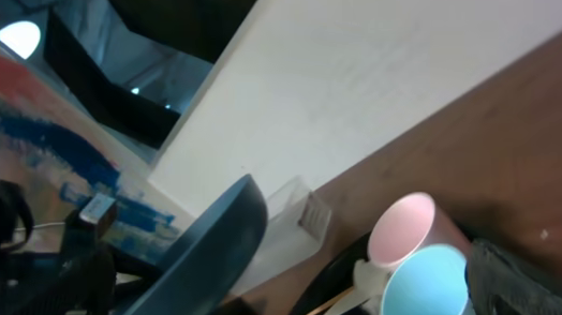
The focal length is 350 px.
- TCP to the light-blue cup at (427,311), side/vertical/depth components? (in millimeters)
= right 108; down 163; forward 122
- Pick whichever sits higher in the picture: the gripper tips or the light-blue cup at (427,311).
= the gripper tips
